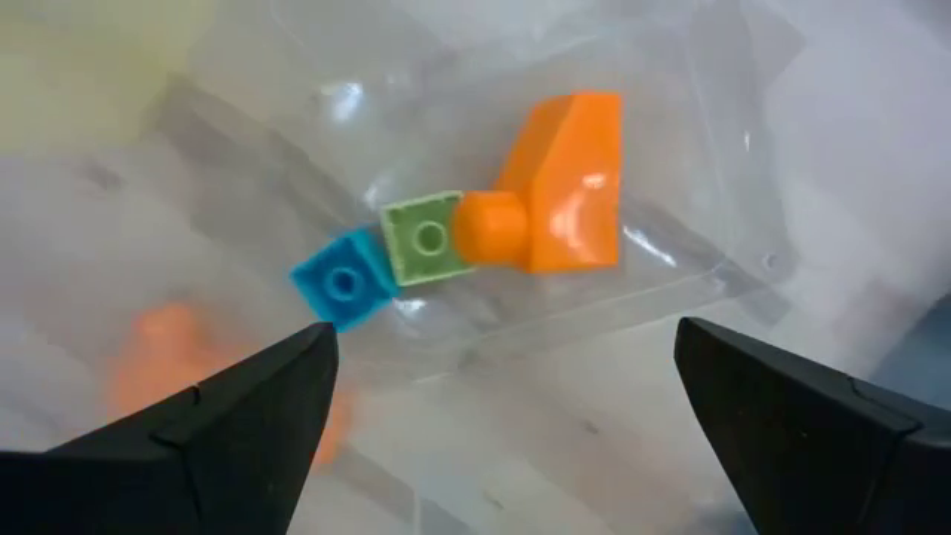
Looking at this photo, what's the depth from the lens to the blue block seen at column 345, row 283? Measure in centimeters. around 19.6 cm
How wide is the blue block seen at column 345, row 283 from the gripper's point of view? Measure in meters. around 0.038 m
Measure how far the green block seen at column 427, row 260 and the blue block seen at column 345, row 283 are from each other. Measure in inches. around 1.4 in
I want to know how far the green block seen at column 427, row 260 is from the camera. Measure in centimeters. around 19.2 cm
